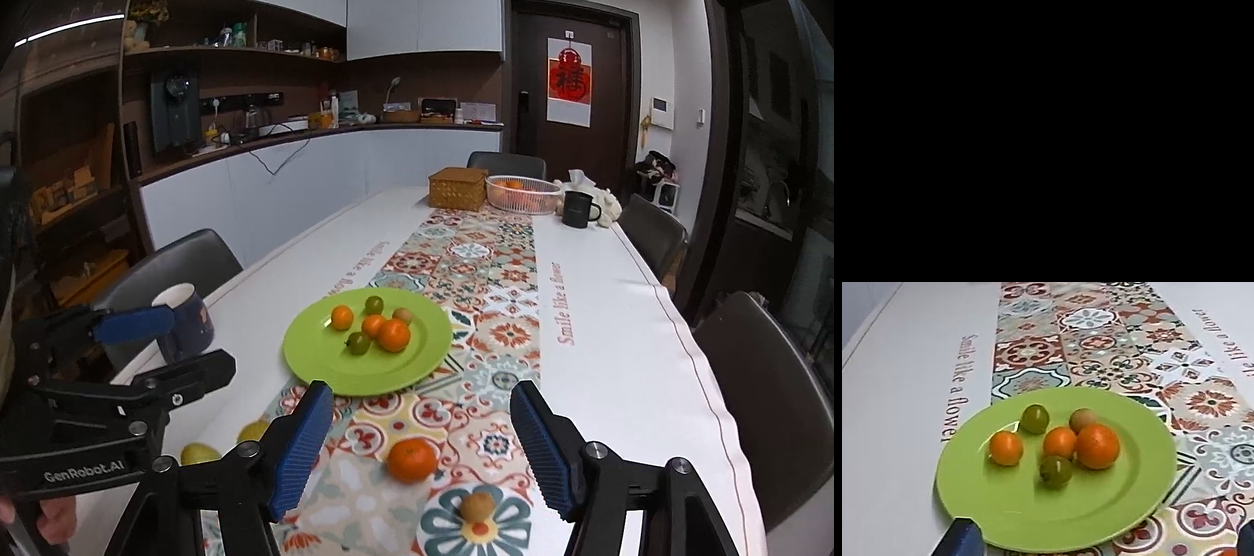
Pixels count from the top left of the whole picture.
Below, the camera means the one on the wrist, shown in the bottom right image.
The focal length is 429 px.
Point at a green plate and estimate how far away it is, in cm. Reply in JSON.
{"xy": [1004, 512], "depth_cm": 34.3}
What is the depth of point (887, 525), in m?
0.339
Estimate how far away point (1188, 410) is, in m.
0.465
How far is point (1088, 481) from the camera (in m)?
0.374
